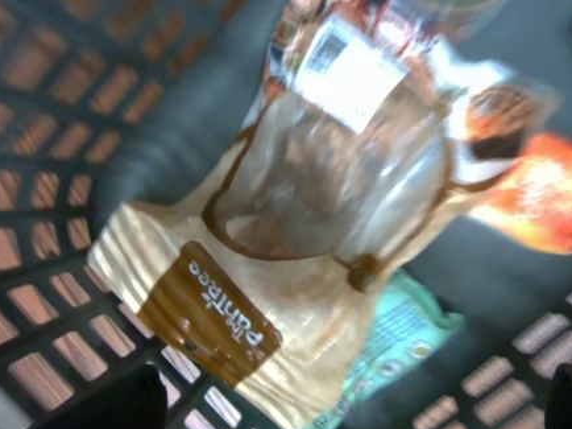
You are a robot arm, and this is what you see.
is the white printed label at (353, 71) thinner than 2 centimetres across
no
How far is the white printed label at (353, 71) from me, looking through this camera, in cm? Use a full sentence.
The white printed label at (353, 71) sits 20.7 centimetres from the camera.
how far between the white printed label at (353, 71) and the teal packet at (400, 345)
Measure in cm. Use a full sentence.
A straight line from the white printed label at (353, 71) to the teal packet at (400, 345) would be 14.4 centimetres long.
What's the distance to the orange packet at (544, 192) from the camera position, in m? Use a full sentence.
Measured from the camera, the orange packet at (544, 192) is 0.213 metres away.
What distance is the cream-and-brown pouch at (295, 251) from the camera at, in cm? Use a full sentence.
From the viewpoint of this photo, the cream-and-brown pouch at (295, 251) is 22.1 centimetres away.
